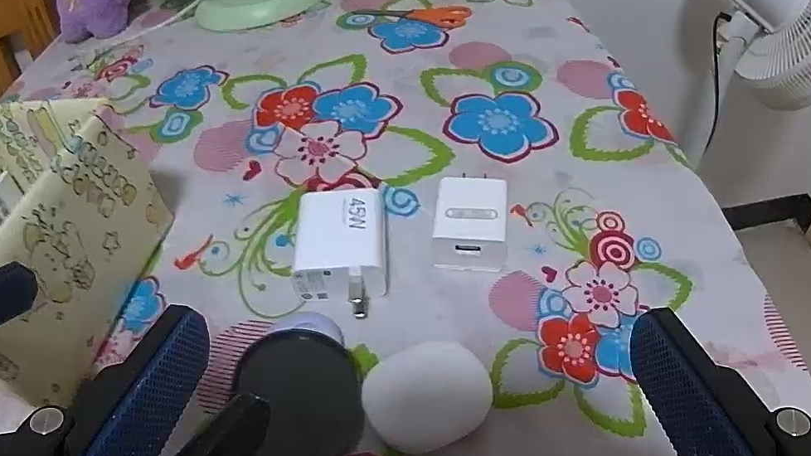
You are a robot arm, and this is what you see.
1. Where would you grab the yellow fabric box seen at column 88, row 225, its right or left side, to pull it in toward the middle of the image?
right
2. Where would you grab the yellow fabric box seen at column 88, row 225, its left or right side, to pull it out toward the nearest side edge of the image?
left
